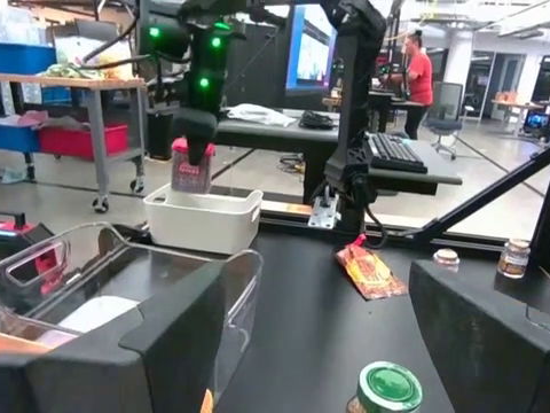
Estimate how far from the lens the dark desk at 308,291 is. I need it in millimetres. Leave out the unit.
562
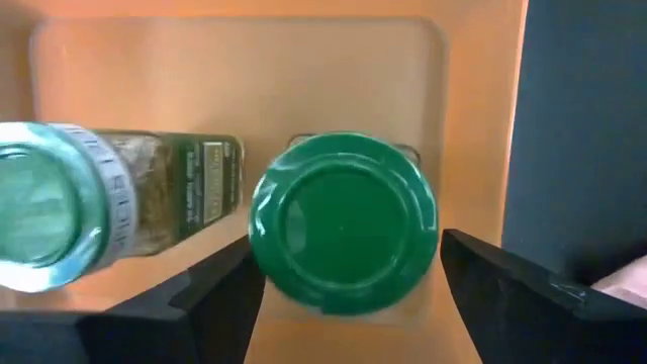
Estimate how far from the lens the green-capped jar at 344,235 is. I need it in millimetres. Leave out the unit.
74
